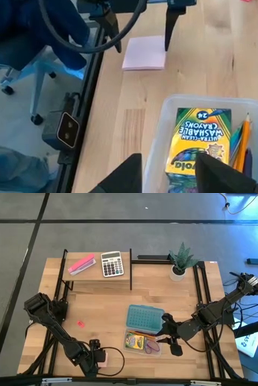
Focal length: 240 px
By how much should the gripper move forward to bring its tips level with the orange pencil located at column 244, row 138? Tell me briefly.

18.5 centimetres forward.

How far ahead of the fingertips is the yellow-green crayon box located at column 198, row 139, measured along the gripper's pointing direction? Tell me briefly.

17.4 centimetres.

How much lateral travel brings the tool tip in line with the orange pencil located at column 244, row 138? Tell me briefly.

Probably 11.3 centimetres right.

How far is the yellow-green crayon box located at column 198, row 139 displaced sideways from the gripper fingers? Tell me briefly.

For the yellow-green crayon box located at column 198, row 139: 5.1 centimetres right.

